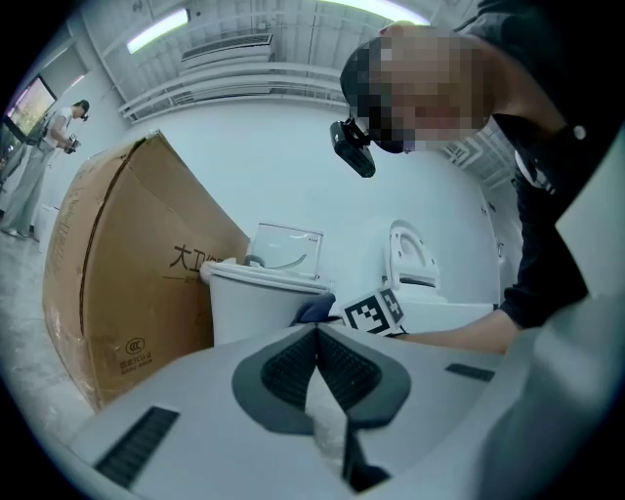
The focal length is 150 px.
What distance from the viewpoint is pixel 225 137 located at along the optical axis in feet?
3.761

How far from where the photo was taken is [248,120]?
1238 mm

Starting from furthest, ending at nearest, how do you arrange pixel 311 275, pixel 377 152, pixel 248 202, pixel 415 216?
1. pixel 377 152
2. pixel 415 216
3. pixel 248 202
4. pixel 311 275

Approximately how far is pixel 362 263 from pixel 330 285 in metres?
0.278

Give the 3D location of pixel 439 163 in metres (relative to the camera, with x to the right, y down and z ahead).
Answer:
(1.749, -1.189, 1.469)

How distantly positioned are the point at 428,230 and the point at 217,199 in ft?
5.916

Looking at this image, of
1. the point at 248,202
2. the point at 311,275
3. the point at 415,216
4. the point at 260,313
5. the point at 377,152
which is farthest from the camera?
the point at 377,152

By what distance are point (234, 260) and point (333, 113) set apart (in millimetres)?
1993

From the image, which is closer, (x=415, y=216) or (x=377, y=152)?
(x=415, y=216)

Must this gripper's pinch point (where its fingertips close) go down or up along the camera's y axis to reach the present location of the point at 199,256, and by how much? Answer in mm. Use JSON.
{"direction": "up", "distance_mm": 32}

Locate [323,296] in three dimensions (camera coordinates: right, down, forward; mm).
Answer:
(22, 89, 276)

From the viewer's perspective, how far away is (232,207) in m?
0.980

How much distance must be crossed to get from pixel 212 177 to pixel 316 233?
1.036 meters

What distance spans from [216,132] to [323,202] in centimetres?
143.8

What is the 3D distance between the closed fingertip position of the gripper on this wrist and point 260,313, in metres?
0.219

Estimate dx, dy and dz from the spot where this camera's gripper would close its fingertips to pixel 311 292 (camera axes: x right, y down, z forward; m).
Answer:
(-0.011, 0.039, 0.203)

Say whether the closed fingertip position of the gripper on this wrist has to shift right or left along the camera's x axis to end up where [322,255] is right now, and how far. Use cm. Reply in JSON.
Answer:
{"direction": "right", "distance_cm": 6.1}

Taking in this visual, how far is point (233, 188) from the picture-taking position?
1.015 meters

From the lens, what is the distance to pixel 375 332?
17.8 cm

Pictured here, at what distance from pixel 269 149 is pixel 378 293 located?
143.5cm

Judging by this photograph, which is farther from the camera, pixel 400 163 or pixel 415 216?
pixel 400 163

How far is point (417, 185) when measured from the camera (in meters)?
1.269

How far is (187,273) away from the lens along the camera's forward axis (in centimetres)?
38.5

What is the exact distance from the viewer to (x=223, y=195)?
0.993m

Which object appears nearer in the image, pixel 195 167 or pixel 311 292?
pixel 311 292

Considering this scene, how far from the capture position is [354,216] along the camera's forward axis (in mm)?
1069

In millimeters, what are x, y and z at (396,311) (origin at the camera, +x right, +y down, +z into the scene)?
(129, 93, 198)
